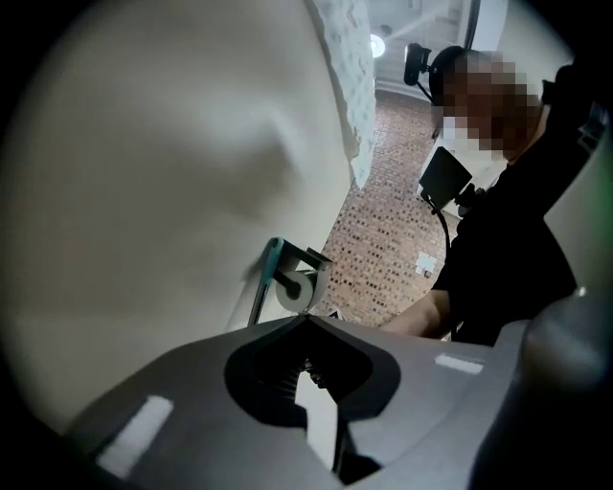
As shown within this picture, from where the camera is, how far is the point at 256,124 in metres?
0.14

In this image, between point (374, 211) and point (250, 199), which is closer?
point (250, 199)

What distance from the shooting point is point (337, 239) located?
7.248 ft

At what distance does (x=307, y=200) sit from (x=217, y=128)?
253mm

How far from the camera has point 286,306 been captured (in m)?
0.31

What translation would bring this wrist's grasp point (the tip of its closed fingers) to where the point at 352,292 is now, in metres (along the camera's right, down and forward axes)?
(0.680, 0.663, 1.928)

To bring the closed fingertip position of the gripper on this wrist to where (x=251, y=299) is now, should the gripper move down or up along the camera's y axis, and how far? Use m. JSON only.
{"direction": "down", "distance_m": 0.071}

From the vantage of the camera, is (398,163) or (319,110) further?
(398,163)

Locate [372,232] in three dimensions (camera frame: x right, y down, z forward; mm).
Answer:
(986, -186, 2065)

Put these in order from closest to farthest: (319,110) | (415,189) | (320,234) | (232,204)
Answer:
(232,204), (319,110), (320,234), (415,189)

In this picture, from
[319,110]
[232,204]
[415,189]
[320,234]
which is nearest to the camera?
[232,204]

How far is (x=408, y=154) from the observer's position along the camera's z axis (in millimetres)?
1992

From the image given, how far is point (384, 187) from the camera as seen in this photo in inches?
81.80

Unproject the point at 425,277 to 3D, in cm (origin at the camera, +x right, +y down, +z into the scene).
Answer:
(174.5, 48.1, 174.4)

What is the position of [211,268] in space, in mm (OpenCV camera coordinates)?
(-136, 35, 184)

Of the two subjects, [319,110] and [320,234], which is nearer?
[319,110]

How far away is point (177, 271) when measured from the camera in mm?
140

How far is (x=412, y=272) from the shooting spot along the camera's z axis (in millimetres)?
1812

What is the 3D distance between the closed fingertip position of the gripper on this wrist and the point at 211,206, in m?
0.16

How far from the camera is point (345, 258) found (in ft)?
7.02

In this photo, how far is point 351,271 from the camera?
6.857 ft

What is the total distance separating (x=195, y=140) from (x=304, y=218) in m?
0.29

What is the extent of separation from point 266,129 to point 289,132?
0.167 ft

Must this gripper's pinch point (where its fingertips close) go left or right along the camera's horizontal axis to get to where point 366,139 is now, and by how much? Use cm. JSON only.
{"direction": "right", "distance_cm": 24.0}

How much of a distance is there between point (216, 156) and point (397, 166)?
2.80m

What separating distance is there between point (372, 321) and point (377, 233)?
1.31 m

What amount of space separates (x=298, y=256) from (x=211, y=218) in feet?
0.58
